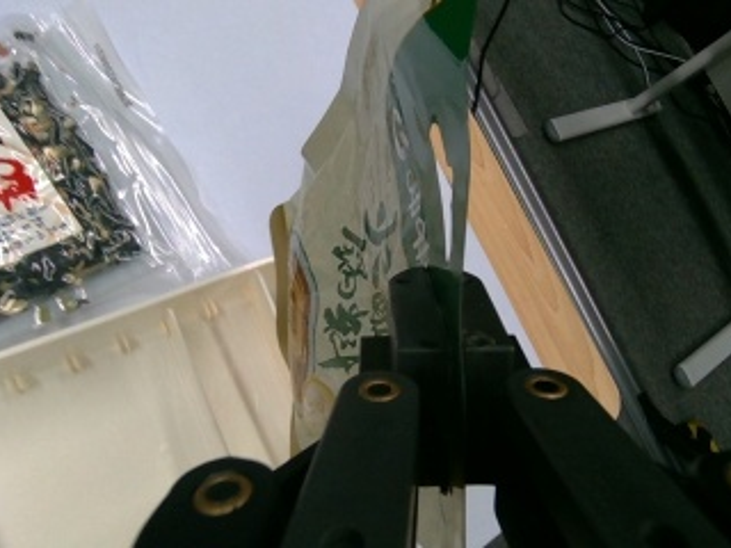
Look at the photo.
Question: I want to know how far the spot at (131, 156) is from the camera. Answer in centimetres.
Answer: 31.0 cm

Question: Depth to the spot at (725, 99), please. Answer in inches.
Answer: 53.0 in

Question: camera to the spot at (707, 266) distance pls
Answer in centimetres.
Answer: 153.3 cm

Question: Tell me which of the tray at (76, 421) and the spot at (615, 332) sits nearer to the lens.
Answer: The tray at (76, 421)

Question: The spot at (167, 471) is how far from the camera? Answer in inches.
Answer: 11.0 in

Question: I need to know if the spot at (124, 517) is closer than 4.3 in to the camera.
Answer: No

